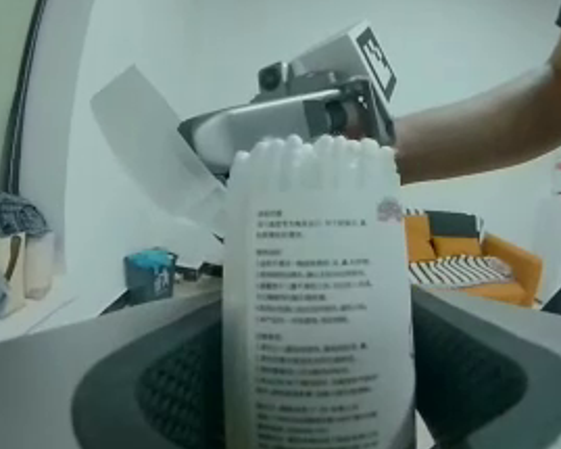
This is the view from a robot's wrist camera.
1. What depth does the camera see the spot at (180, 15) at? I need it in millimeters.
Estimated at 1611 millimeters.
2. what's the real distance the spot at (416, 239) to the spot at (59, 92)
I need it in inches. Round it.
The distance is about 80 inches.
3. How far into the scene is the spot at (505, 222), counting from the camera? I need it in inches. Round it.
The camera is 84 inches from the spot at (505, 222).
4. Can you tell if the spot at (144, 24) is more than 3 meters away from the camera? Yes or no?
no
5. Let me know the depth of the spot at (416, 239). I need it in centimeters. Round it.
Somewhere near 194 centimeters.
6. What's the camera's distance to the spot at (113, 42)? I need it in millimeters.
Its depth is about 1130 millimeters.
